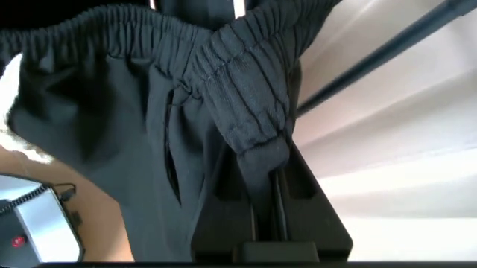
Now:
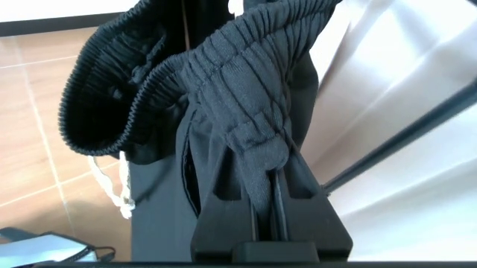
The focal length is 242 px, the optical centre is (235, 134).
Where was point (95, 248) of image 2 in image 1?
[53, 185]
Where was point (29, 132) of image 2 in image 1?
out of view
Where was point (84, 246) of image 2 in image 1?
[40, 184]
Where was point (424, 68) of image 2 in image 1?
out of view
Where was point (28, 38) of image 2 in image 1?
out of view
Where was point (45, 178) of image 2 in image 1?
out of view
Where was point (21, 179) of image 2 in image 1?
out of view
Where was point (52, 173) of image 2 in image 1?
out of view
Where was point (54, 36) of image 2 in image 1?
out of view
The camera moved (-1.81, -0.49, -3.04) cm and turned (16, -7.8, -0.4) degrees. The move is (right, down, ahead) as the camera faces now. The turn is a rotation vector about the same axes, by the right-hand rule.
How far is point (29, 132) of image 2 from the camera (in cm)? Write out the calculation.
In image 1: out of view, so can't triangulate
Depth ≈ 118.0 cm
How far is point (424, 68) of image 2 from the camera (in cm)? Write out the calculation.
In image 1: out of view, so can't triangulate
Depth ≈ 48.6 cm
